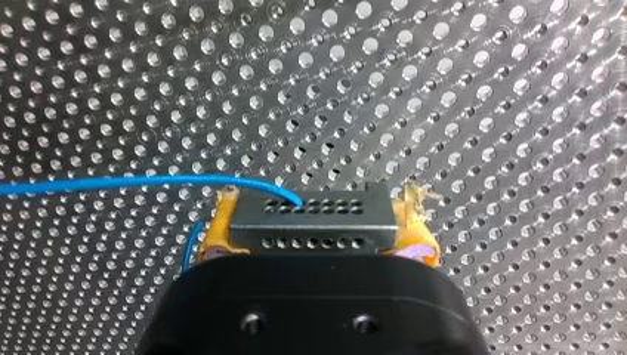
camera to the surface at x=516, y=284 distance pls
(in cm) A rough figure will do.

32 centimetres

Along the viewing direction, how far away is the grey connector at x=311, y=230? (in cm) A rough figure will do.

11 centimetres

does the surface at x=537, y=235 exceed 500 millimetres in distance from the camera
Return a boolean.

false

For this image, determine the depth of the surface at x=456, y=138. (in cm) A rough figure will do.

28 centimetres

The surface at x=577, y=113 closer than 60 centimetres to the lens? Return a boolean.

true

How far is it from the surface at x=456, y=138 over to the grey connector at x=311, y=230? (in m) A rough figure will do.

0.19 metres

